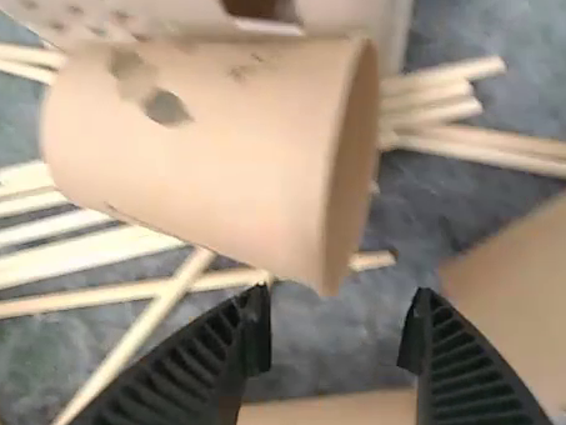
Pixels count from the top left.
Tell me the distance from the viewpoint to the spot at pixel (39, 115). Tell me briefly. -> Approximately 23.4cm.
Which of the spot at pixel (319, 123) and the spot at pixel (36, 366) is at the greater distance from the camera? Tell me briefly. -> The spot at pixel (36, 366) is farther.
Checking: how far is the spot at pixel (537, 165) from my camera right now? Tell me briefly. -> It's about 19.7cm away.
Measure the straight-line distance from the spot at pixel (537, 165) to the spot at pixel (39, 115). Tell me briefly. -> About 19.4cm, straight-line.
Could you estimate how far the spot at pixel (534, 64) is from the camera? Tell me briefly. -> Around 20.5cm.
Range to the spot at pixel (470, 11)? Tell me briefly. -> I'd say 21.2cm.
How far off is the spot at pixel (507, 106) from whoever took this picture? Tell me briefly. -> That's 20.5cm.
